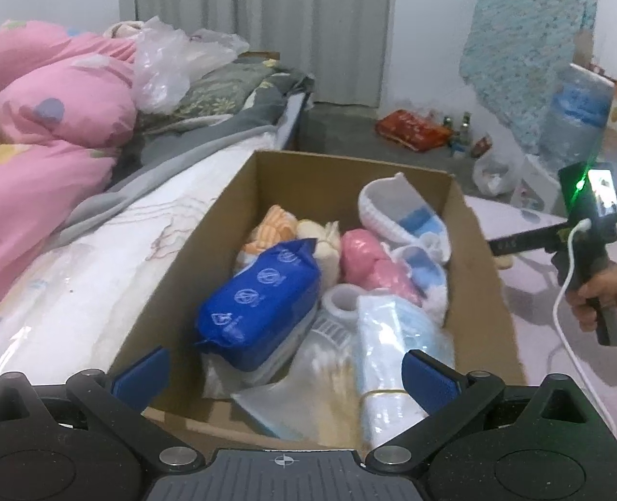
Taking the surface at 567,245 as the reference, the surface at 503,22 is farther away by 128.2 cm.
Taking the surface at 452,300 as the reference, the surface at 400,36 is farther away by 186.7 cm.
Taking the surface at 519,366 as the reference, the surface at 332,266 is farther away by 15.5 cm.
In this image, the depth of the surface at 386,267 is roughly 33.2 cm.
A straight line from the surface at 400,36 to the surface at 386,267 would be 245.0 cm long.
